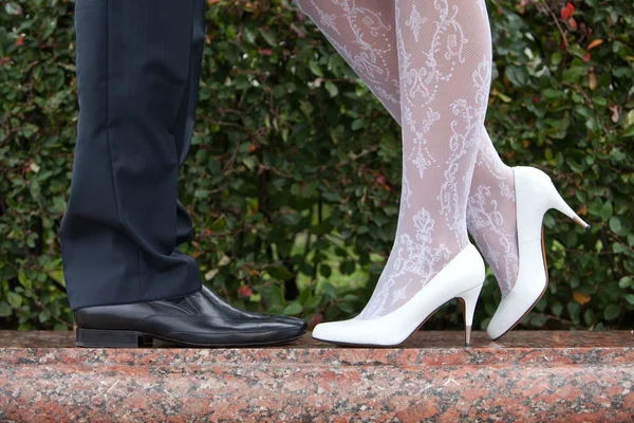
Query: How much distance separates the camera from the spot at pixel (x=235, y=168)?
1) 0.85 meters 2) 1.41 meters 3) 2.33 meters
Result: 3
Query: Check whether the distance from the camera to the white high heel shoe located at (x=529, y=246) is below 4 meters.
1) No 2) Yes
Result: 2
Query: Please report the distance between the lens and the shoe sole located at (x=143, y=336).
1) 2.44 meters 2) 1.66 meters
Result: 2
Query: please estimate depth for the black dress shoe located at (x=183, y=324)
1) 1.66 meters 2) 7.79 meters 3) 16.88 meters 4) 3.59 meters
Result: 1
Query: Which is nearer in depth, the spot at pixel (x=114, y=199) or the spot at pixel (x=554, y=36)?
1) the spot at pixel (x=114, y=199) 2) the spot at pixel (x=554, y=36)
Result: 1
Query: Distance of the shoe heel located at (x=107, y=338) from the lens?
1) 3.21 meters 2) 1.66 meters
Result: 2
